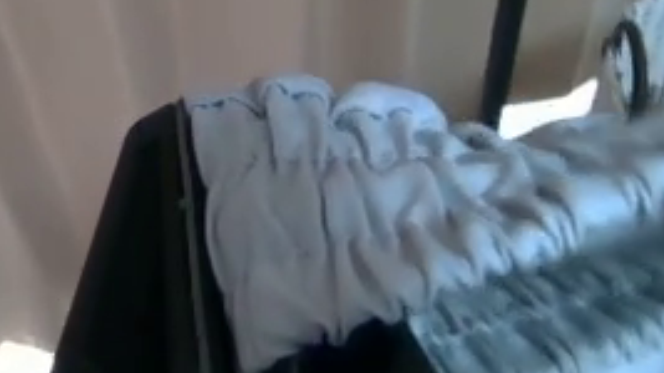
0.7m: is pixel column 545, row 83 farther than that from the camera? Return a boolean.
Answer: true
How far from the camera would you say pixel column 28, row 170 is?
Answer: 0.857m
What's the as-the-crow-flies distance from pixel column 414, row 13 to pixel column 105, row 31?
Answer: 0.438m
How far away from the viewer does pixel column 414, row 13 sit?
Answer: 1.074m
